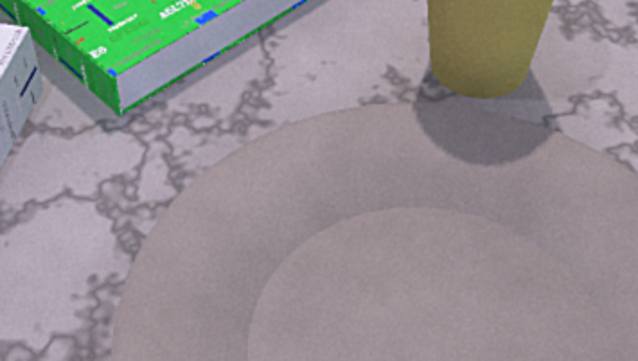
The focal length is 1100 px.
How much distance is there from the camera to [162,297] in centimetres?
46.7

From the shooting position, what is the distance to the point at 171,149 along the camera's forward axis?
1.774 ft

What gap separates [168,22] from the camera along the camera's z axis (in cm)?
56.0

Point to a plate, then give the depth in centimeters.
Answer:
(435,338), 46.8 centimeters

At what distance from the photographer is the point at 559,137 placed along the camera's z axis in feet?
1.722

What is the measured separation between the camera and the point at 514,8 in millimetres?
510

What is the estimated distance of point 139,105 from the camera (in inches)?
22.08

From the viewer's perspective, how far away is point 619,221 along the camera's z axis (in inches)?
19.60

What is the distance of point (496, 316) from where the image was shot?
475 millimetres
